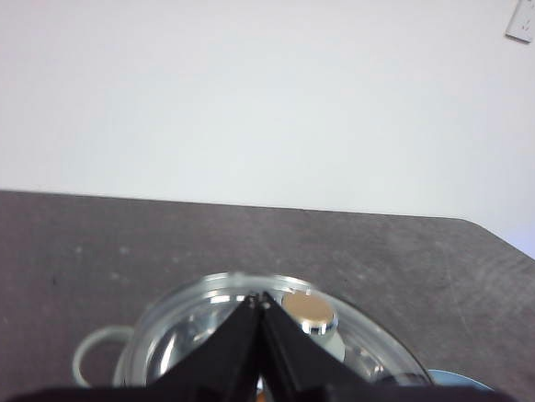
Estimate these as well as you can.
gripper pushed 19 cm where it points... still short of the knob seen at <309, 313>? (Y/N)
N
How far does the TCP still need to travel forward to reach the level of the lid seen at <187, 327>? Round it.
19 cm
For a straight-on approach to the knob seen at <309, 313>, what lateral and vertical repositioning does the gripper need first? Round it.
4 cm right / 9 cm down
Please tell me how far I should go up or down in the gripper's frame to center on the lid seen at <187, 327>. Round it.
14 cm down
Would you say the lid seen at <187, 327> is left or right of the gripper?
left
